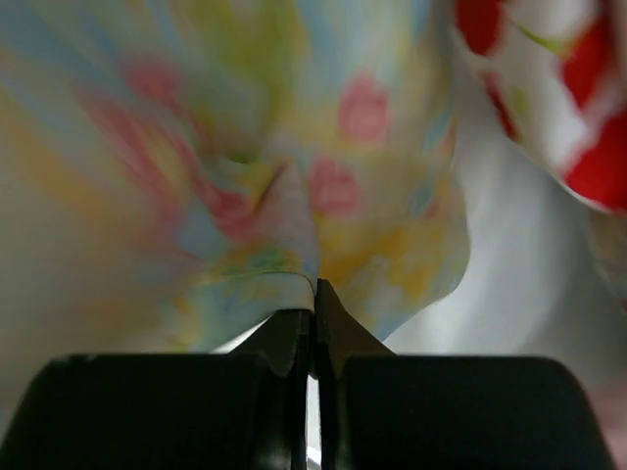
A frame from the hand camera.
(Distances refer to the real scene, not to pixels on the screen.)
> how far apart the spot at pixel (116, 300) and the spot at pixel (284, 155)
Approx. 102 millimeters
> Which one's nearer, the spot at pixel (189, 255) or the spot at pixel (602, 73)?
The spot at pixel (602, 73)
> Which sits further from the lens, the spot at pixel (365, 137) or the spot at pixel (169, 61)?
The spot at pixel (365, 137)
